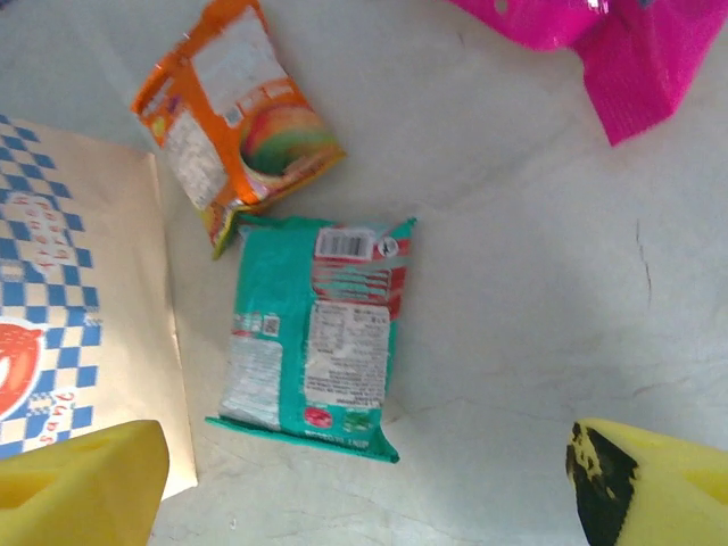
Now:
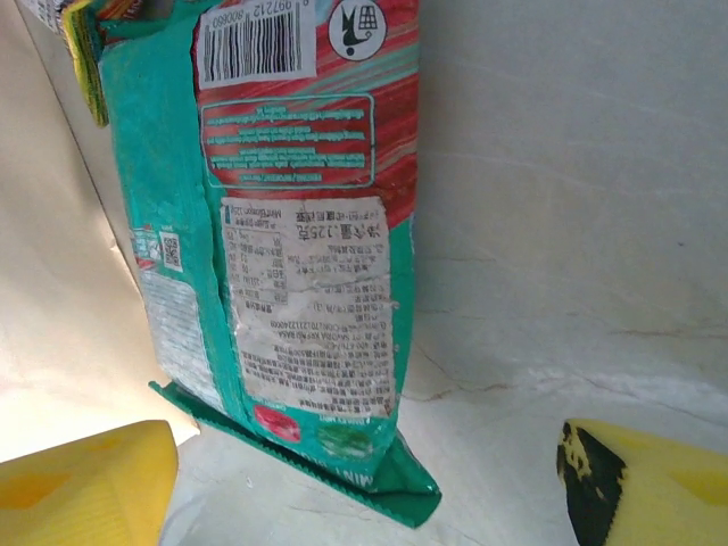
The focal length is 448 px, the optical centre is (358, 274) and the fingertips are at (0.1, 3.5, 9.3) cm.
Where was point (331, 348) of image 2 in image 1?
[358, 371]
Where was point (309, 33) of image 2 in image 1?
[371, 245]
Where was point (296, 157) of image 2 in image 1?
[357, 287]
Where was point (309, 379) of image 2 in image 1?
[345, 387]
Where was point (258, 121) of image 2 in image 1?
[343, 271]
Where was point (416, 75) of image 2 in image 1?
[406, 266]
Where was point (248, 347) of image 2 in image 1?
[312, 373]
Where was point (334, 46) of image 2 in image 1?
[379, 251]
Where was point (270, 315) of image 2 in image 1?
[331, 354]
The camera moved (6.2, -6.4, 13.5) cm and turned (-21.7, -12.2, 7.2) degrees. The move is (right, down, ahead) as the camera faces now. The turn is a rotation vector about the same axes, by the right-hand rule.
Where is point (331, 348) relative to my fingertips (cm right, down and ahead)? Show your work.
Match in image 1: (358, 371)
Lens distortion: small
Corrected for the turn = (358, 371) rotated by (21.7, 12.2, -7.2) degrees = (457, 192)
Parallax in y = 192 - 348 = -156 px
Pixels from centre = 192 - 274 = -82 px
Depth = (focal length * move down - pixels from centre * move ahead) / parallax = (448 * (-6.4) - (-82) * 13.5) / (-156) = (-2867.2 - (-1107)) / (-156) = -1760.2 / (-156) = 11.3 cm
Right of the camera = (x - centre x) * depth / focal length = (331 - 358) * 11.3 / 448 = -0.7 cm
Down from the camera = (y - centre y) * depth / focal length = (348 - 274) * 11.3 / 448 = 1.9 cm
Offset = (right, down, depth) - fingertips = (-0.7, 1.9, 11.3) - (0.1, 3.5, 9.3) = (-0.8, -1.6, 2.0) cm
Would closing now pinch that exact spot? no
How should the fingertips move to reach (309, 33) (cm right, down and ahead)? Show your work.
Match in image 1: (371, 245)
Lens distortion: small
Corrected for the turn = (371, 245) rotated by (21.7, 12.2, -7.2) degrees = (460, 49)
Parallax in x = 460 - 309 = 151 px
Pixels from centre = 460 - 358 = 102 px
Depth = (focal length * move right - pixels from centre * move ahead) / parallax = (448 * 6.2 - 102 * 13.5) / 151 = (2777.6 - 1377) / 151 = 1400.6 / 151 = 9.3 cm
Right of the camera = (x - centre x) * depth / focal length = (309 - 358) * 9.3 / 448 = -1.0 cm
Down from the camera = (y - centre y) * depth / focal length = (33 - 274) * 9.3 / 448 = -5.0 cm
Offset = (right, down, depth) - fingertips = (-1.0, -5.0, 9.3) - (0.1, 3.5, 9.3) = (-1.1, -8.5, 0.0) cm
Would closing now pinch that exact spot? no
